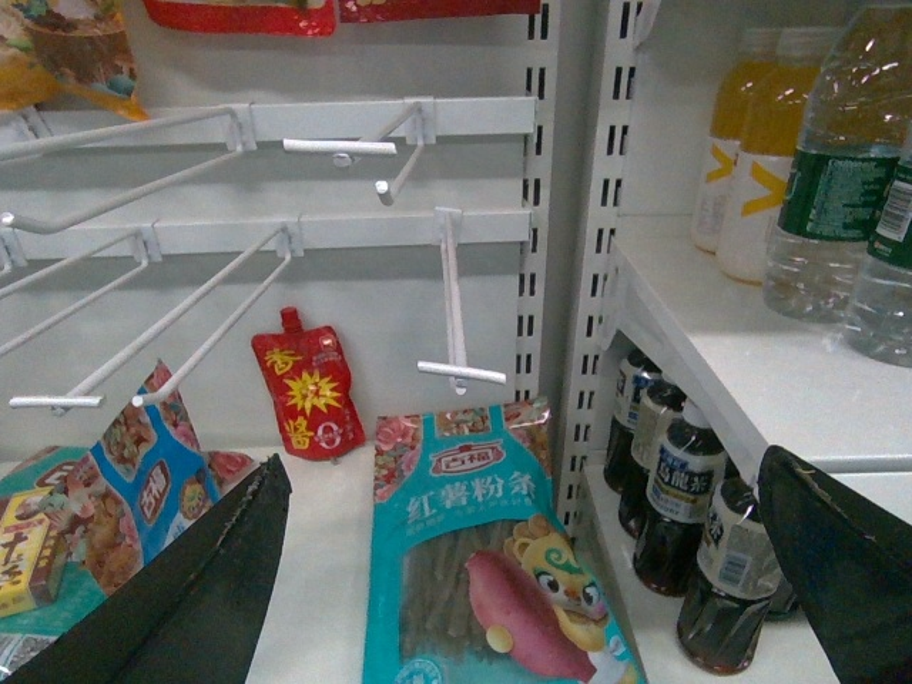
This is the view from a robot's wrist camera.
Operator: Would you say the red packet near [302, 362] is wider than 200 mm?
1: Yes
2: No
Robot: 2: No
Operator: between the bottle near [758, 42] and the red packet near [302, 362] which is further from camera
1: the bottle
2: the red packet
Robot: 2: the red packet
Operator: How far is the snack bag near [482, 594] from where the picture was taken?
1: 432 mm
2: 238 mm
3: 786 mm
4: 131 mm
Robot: 1: 432 mm
